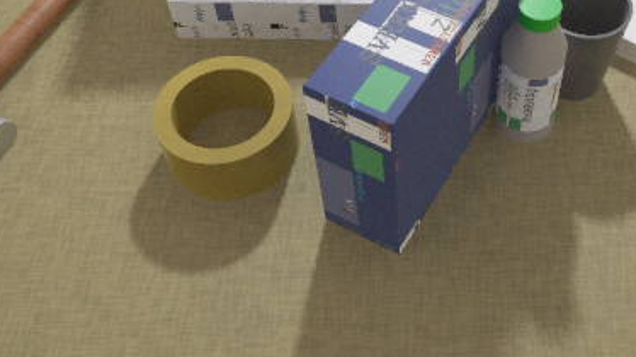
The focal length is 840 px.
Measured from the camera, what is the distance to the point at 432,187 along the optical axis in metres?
0.612

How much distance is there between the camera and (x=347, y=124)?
509mm

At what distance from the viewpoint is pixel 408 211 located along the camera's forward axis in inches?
22.95

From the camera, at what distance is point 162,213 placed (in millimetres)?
651

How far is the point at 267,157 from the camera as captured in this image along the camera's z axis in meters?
0.626

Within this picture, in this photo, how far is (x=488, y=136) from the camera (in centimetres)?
65.8
